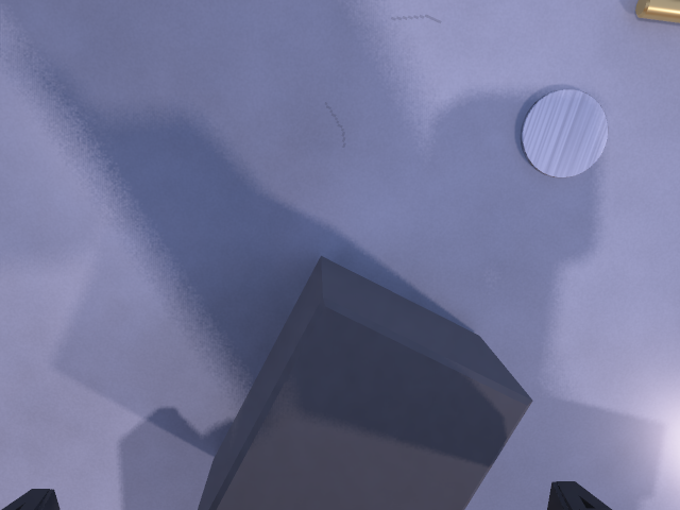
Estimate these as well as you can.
Operator: wrist cam: the block above or below the jaws' center line, how far
Report lengths in metres. Answer in a sentence.
Robot: The up/down move of the end effector in its own frame that lines it up with the block is 0.016 m up.
Operator: Does the coin lie closer than 0.058 m to the tips of the claw? Return a boolean.
Robot: False
Operator: Tell me the sideways offset of the block relative to the end effector. Report lengths in metres. Answer in a sentence.
Robot: The left/right gap between the gripper fingers and the block measures 0.014 m right.
Operator: I need the approach-axis distance from the fingertips to the block. Report lengths in metres. Answer in a sentence.
Robot: Projected onto the approach axis, the distance from the fingertips to the block comes to 0.013 m.
Operator: How much does the wrist need to advance for the fingertips to be even with point [135, 258] (metres)? Answer in a sentence.
Robot: The forward offset of point [135, 258] from the gripper's fingertips along the tool axis is 0.061 m.
Operator: What's the image-vertical offset of point [656, 109] from the gripper's line in the wrist camera (metres)? Answer in a sentence.
Robot: The up/down offset of point [656, 109] from the tool axis, in the tool frame, is 0.072 m up.
Operator: Give the horizontal offset in the image from the fingertips to point [135, 258]. Report lengths in metres. Answer in a sentence.
Robot: To line the gripper up with point [135, 258], it needs to move 0.052 m left.
Operator: How far left or right of the fingertips is point [631, 466] (metres)? Answer in a sentence.
Robot: In the left-right direction, point [631, 466] is displaced from the claw by 0.105 m right.
